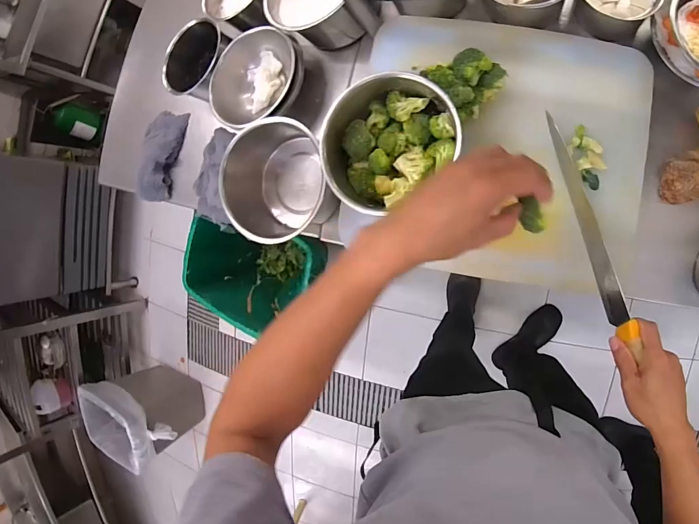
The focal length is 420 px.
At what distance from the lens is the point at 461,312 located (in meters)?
1.24

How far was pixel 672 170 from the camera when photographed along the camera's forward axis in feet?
1.31

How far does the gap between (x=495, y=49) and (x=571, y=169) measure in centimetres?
19.8

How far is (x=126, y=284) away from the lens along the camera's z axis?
6.032 ft

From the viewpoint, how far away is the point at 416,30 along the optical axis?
0.52 m

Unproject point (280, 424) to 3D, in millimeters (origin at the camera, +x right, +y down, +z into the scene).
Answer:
(-70, 142, 350)

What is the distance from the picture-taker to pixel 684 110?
42.2 cm

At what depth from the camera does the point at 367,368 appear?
146.6 cm

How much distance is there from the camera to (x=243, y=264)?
128.7 centimetres

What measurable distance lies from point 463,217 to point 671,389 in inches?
12.02

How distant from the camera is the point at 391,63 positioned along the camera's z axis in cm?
52.2

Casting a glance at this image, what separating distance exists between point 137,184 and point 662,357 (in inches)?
35.23

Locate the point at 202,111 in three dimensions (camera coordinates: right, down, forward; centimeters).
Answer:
(-28.5, -25.6, 69.5)

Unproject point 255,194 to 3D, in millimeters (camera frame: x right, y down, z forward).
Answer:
(-147, -97, 619)

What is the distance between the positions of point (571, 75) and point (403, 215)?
33.0 centimetres

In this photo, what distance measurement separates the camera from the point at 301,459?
1.67 meters
